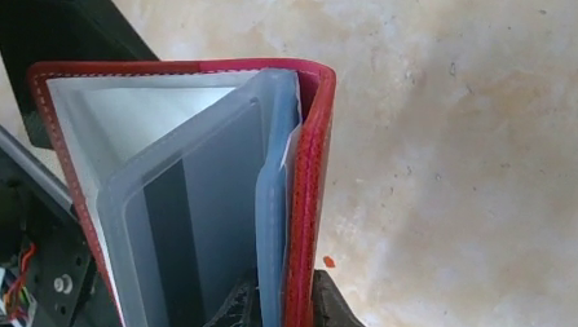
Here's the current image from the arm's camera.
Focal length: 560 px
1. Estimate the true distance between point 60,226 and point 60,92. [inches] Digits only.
10.4
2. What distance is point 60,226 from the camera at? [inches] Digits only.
15.7
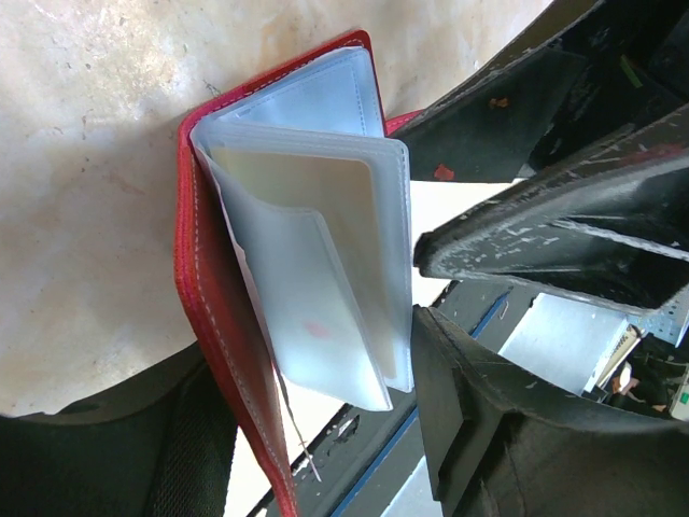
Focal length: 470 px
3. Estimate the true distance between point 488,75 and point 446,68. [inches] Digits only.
3.4
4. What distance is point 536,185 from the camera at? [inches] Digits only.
4.7
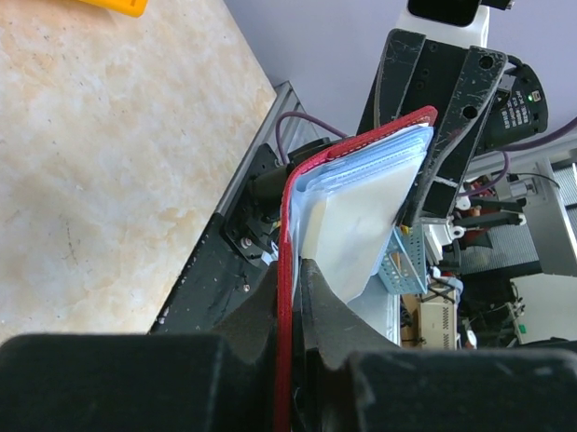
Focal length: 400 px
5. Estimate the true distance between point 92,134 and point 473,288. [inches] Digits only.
185.9
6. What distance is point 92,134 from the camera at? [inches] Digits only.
13.5
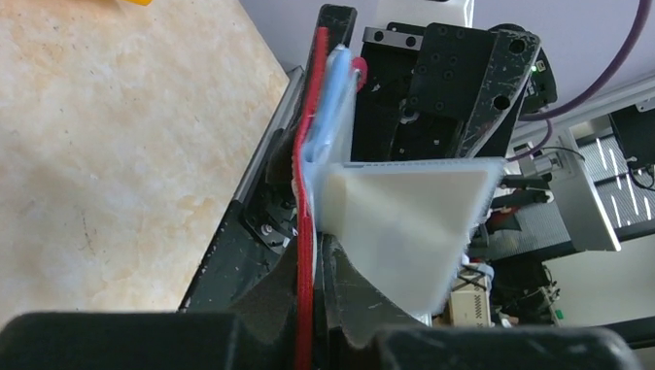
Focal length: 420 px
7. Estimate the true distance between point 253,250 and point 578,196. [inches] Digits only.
32.3
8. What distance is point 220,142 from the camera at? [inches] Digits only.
18.9
